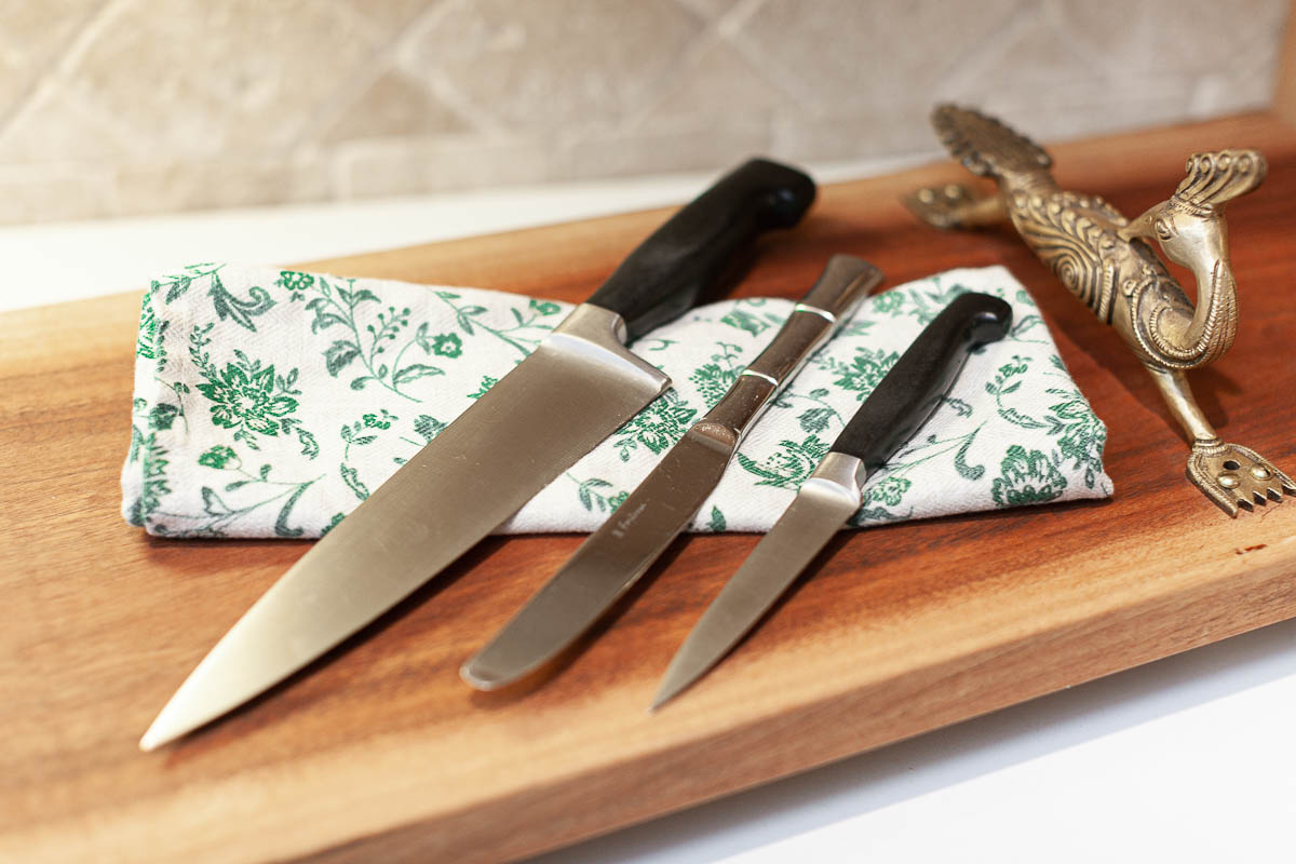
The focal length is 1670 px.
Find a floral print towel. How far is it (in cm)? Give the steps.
Position in the image: (417, 358)
Endpoints: (137, 396), (1102, 428)
Size in the image = sqrt((1102 - 137)**2 + (428 - 396)**2) = 966 px
Physical size ~ 33.1 cm
Depth = focal length * physical size / size in the image = 1670 * 33.1 / 966 = 57.2 cm
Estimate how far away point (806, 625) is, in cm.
52.6
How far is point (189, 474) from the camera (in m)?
0.54
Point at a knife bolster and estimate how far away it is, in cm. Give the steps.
Position in the image: (602, 345)
Endpoints: (562, 323), (669, 382)
Size in the image = sqrt((669 - 562)**2 + (382 - 323)**2) = 122 px
Physical size ~ 4.4 cm
Depth = focal length * physical size / size in the image = 1670 * 4.4 / 122 = 60.2 cm
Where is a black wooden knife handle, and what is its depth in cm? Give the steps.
Position in the image: (702, 242)
Endpoints: (611, 310), (796, 170)
Size in the image = sqrt((796 - 611)**2 + (310 - 170)**2) = 232 px
Physical size ~ 9.1 cm
Depth = focal length * physical size / size in the image = 1670 * 9.1 / 232 = 65.5 cm
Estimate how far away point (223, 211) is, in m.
0.83
